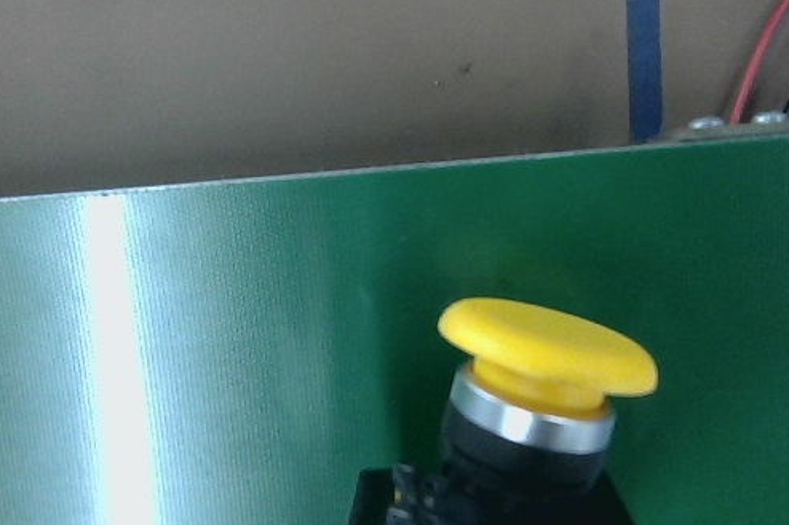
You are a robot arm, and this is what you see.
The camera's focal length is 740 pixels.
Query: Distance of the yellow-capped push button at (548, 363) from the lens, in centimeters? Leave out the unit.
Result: 14.4
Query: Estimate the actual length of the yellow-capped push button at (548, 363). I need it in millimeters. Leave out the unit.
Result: 44
